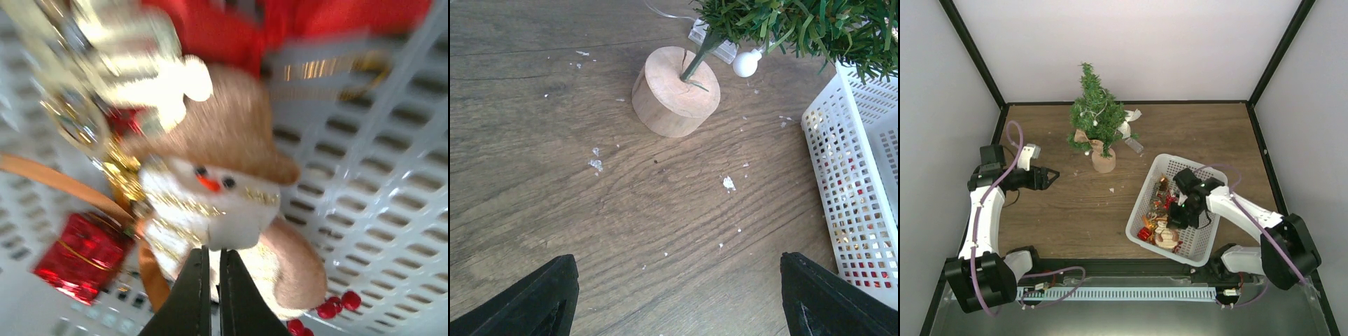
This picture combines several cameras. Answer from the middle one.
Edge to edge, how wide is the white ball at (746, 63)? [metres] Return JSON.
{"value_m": 0.015}

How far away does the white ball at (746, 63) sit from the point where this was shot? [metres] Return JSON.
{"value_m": 0.172}

